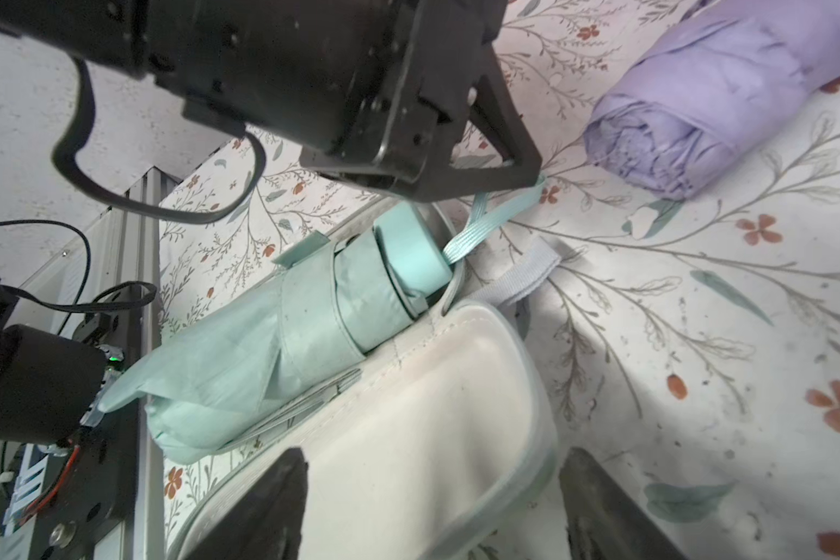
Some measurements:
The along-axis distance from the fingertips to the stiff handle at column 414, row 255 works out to 8.4cm.
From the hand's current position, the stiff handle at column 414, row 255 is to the left.
